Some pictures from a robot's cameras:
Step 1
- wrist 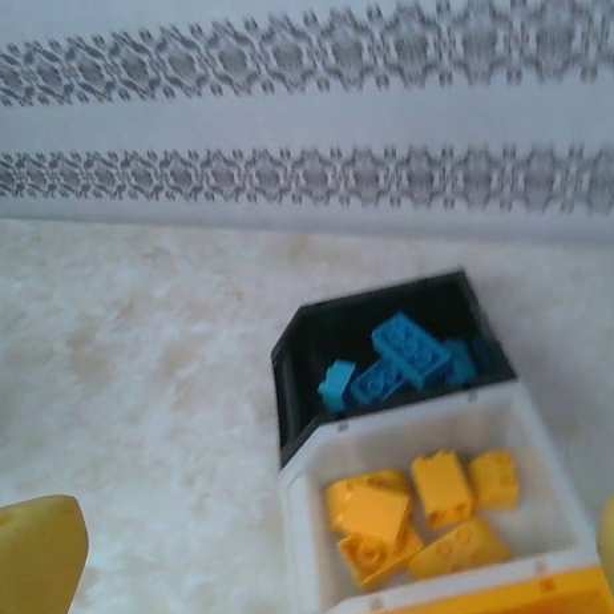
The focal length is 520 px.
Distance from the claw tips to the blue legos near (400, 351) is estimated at 34.1 centimeters.
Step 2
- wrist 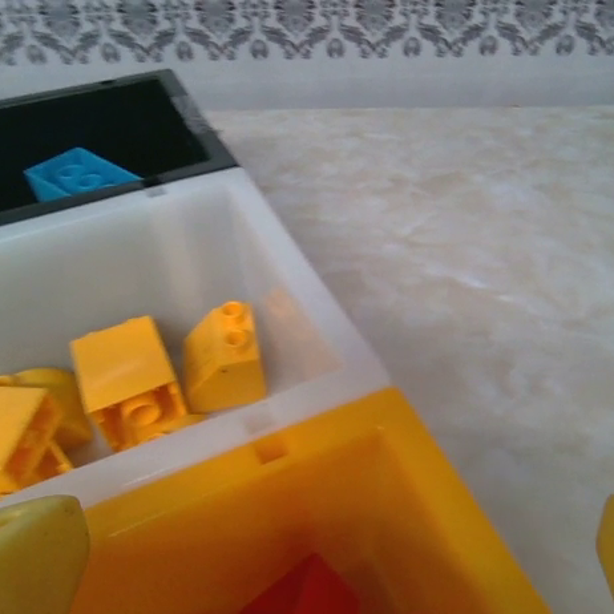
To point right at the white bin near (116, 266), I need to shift 8.5 centimeters left and 0.6 centimeters up.
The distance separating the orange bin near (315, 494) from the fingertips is 3.6 centimeters.
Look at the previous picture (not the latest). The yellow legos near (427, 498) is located 27.9 centimeters from the end effector's fingertips.
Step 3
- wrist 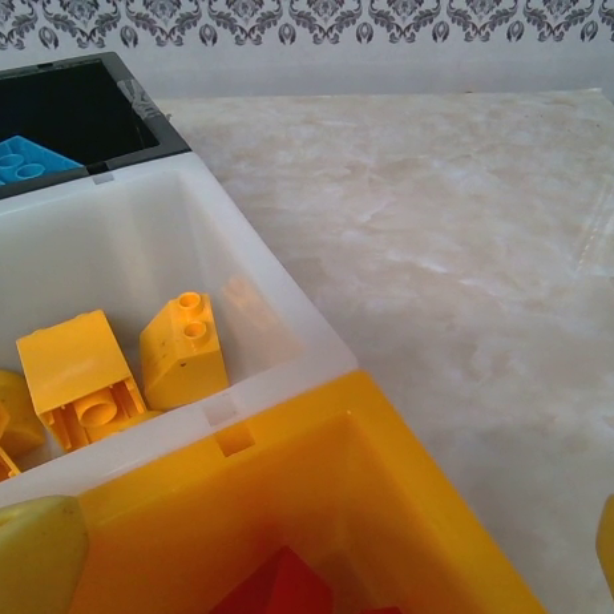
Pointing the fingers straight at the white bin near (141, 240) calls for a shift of 7.5 centimeters left and 1.5 centimeters up.
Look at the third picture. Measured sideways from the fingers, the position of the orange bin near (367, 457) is 0.6 centimeters right.
